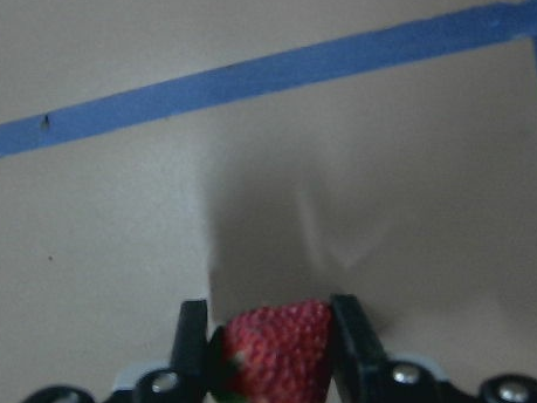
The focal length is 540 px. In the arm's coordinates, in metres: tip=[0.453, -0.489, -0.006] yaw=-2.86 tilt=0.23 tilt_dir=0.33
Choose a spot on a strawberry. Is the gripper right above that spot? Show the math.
Strawberry: at (268, 364)
Where the gripper would land: (268, 331)
Offset right in the image: about 0.005 m
Offset up in the image: about 0.005 m (as if seen from straight overhead; perspective puts the point's pixel below the landing spot)
Image right, in the arm's axes = (cos(yaw), sin(yaw)) = (cos(-2.86), sin(-2.86)) = (-0.961, -0.278)
Image up, in the arm's axes = (-sin(yaw), cos(yaw)) = (0.278, -0.961)
Move = offset right * image right + offset up * image up = 0.005 * (-0.961, -0.278) + 0.005 * (0.278, -0.961) = (-0.003, -0.006) m
New position = tip + move = (0.453, -0.489) + (-0.003, -0.006) = (0.450, -0.495) m
Distance to move = sqrt((-0.003)^2 + (-0.006)^2) = 0.007 m
Lined up (within 0.02 m)? 0.007 < 0.02, so yes
